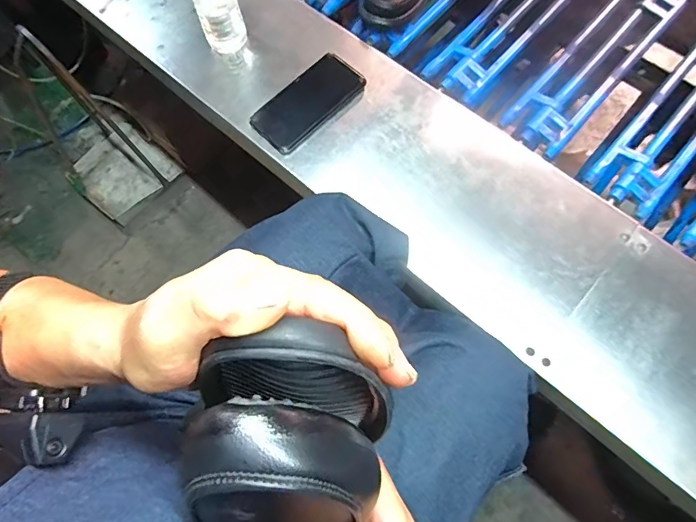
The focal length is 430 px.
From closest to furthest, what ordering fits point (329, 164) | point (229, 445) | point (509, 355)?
point (229, 445) → point (509, 355) → point (329, 164)

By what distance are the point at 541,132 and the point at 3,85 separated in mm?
1980

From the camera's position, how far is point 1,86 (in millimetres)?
1639

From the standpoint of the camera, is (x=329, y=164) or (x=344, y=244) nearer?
(x=344, y=244)

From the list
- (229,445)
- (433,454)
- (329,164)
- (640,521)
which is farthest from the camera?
(640,521)

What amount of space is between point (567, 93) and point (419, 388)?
1.723 feet

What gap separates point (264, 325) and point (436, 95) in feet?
1.852

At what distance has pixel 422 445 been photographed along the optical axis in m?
0.427

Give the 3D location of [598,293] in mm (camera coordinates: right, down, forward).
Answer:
(300, 39, 539)

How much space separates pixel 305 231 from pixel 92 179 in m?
1.437

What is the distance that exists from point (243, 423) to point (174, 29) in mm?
748

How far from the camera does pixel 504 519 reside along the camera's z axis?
3.857 ft

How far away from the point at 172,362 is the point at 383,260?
377 millimetres

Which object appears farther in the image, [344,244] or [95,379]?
[344,244]

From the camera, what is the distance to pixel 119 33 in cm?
71.0

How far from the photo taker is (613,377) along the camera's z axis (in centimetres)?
50.8

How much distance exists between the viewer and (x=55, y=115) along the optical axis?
5.062 feet

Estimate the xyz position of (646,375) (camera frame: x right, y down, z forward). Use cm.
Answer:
(33.5, 12.8, 50.9)

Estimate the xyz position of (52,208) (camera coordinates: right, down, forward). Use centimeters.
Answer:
(-108.4, -19.2, 153.5)

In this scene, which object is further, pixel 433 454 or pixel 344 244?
pixel 344 244

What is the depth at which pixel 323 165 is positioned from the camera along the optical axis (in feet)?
1.959

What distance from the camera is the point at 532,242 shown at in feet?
1.835

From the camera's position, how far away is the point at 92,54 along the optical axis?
1.719 meters
